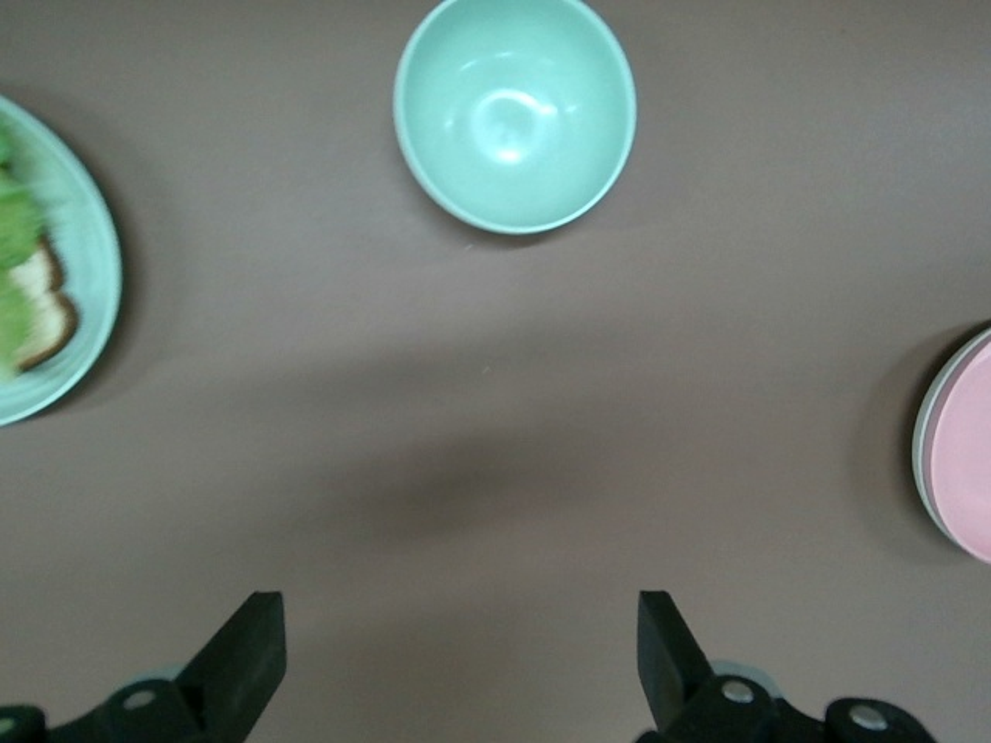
> Q: how far are the fingertips from the blue plate seen at (47,166), in centimeters?
about 36 centimetres
